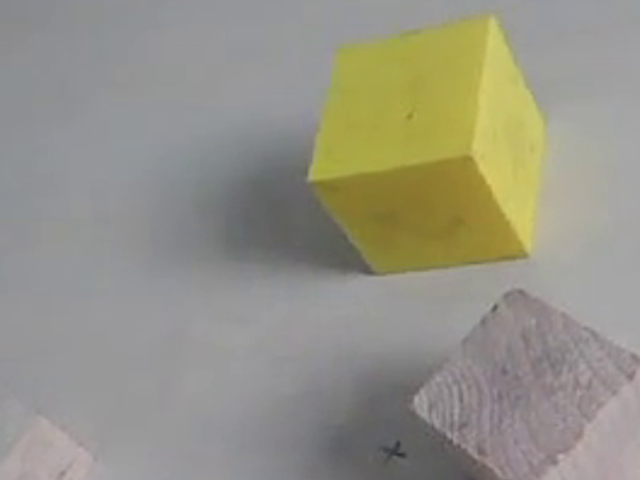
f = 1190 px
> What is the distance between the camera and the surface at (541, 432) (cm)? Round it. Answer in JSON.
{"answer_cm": 32}
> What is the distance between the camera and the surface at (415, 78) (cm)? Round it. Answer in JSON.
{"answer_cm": 41}
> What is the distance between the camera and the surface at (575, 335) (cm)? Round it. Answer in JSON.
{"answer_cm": 34}
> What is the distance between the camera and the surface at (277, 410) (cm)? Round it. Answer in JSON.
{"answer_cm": 43}
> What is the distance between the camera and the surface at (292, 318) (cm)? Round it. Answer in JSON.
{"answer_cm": 46}
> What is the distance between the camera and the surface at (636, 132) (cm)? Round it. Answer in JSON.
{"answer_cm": 43}
